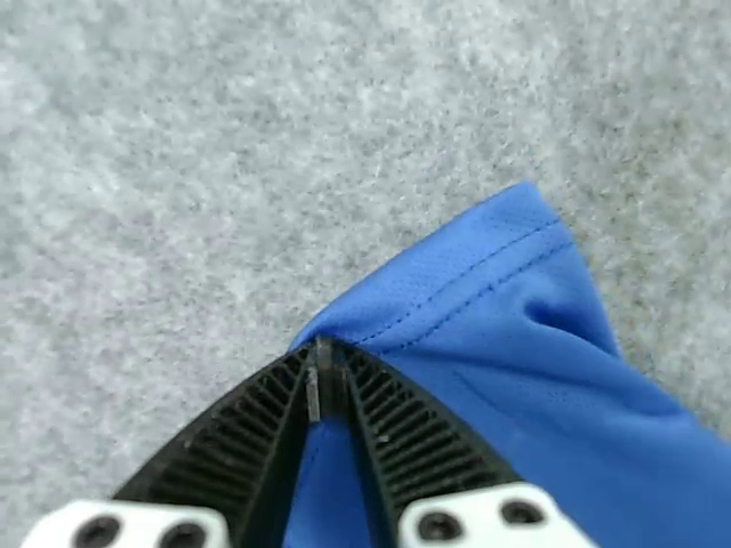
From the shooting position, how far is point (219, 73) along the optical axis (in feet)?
0.372

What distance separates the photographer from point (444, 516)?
0.240 feet

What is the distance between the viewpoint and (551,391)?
0.118 metres

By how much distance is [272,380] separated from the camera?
0.107m

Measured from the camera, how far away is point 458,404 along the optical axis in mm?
120

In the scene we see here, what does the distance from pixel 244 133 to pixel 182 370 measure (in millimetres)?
56

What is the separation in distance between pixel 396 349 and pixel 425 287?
1.6 cm

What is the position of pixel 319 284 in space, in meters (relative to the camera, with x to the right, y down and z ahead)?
(-0.008, 0.004, 0.120)

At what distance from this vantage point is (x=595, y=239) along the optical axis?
0.124m

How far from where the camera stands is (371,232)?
4.72 inches

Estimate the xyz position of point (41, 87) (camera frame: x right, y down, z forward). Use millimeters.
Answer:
(-66, -38, 111)

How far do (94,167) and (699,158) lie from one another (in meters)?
0.139

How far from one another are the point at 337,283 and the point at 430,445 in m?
0.044

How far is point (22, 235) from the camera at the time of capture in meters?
0.115

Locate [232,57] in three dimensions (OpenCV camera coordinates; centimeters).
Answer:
(-2.6, -4.5, 11.3)

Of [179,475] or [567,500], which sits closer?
[179,475]

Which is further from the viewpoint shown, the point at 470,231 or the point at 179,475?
the point at 470,231

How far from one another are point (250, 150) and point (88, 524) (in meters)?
0.077

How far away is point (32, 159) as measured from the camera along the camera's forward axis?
11.3cm

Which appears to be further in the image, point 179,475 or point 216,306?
point 216,306
